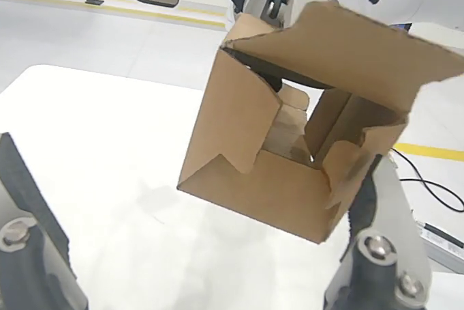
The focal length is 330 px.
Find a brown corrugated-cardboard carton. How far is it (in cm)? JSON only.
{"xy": [383, 76], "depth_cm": 9.4}
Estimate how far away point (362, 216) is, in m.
0.10
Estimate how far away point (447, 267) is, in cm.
114.1
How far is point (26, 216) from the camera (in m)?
0.09
